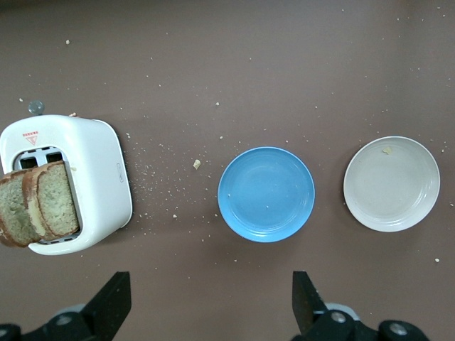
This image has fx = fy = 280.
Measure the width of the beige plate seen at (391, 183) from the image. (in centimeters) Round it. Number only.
20
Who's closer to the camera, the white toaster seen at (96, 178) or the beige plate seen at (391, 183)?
white toaster
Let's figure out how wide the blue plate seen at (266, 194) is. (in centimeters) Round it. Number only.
20
